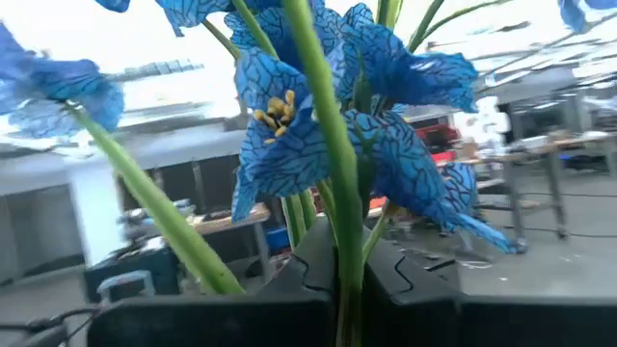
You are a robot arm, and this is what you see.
Q1. Is the spot at pixel (258, 242) farther from the camera than the spot at pixel (588, 223)? Return JSON.
A1. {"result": false}

Q2. Depth check: is the spot at pixel (200, 184) in front of the spot at pixel (557, 252) from the camera's point of view? Return JSON.
A2. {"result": false}

Q3. Checking: how far is the spot at pixel (472, 253) from my camera right now, in cm? Return JSON.
A3. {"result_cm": 307}

Q4. Would you say the spot at pixel (612, 67) sits under 540 cm away from the camera? Return JSON.
A4. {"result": true}

Q5. Find the distance between the spot at pixel (141, 280) and the camera. Give it in cm. Return JSON.
A5. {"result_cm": 212}

Q6. Determine the distance from the spot at pixel (557, 252) to the spot at pixel (588, 223). Give it in cm. Return JSON.
A6. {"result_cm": 82}

